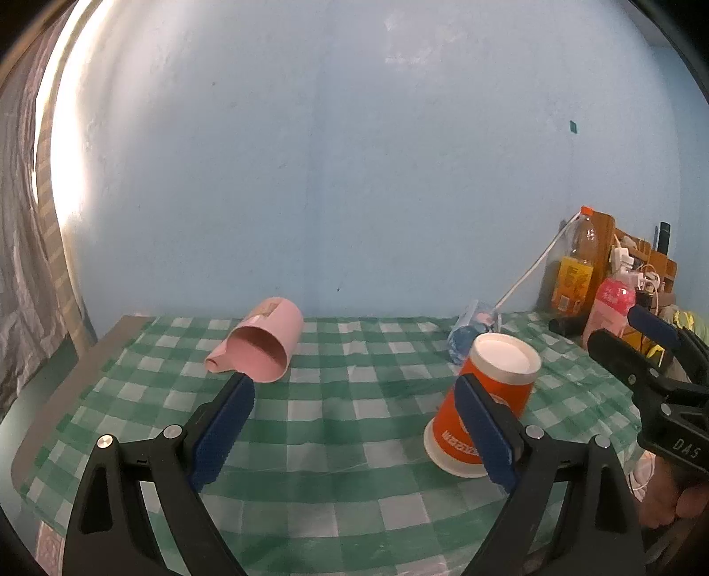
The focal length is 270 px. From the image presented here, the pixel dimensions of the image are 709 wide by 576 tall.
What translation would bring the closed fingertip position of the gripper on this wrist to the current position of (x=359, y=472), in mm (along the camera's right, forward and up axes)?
(6, 63, -111)

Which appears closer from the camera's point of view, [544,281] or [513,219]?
[513,219]

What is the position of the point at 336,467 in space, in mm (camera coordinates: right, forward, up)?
(-14, 197, -143)

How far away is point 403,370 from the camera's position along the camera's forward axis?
336 mm

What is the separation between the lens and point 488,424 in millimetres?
77

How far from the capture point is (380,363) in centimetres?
34.7

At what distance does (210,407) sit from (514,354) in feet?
0.67

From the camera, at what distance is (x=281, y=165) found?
0.36 metres

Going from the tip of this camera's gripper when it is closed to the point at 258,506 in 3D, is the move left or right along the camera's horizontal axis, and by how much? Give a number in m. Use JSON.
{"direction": "left", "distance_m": 0.071}

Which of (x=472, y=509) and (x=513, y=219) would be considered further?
(x=513, y=219)

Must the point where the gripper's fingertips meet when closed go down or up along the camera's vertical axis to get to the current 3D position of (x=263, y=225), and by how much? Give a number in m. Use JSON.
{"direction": "up", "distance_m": 0.146}

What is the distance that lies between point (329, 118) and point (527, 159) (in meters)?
0.39

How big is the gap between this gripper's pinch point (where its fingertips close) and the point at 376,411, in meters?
0.16

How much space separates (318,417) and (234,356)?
0.12 meters

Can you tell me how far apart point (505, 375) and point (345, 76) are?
0.44 m

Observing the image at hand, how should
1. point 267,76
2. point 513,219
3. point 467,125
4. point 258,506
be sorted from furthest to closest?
point 513,219 → point 467,125 → point 267,76 → point 258,506

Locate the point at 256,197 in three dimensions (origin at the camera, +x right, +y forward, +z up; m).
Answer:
(-0.145, 0.374, 0.151)

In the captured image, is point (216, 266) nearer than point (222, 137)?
No

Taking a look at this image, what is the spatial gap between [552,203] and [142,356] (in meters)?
0.81

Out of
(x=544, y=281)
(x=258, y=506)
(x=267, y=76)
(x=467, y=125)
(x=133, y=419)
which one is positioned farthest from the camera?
(x=544, y=281)

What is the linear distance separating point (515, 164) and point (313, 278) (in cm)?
44.6

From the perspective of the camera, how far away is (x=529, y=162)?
1.360 feet

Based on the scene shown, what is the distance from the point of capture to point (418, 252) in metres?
0.45

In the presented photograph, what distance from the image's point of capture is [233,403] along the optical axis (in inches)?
3.48

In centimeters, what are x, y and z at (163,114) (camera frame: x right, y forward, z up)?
(-30.7, 28.3, 29.9)

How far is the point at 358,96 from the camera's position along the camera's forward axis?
335mm

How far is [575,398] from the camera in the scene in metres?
0.26
